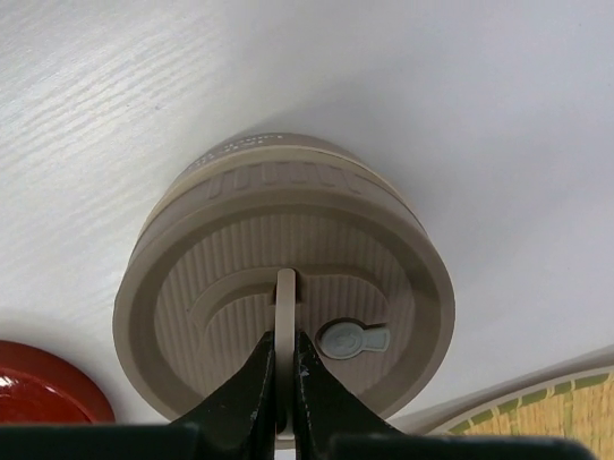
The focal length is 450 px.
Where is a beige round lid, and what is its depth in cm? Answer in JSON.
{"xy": [269, 203], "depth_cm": 12.6}
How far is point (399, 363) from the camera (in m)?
0.163
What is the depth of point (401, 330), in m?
0.155
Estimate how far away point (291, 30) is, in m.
0.164
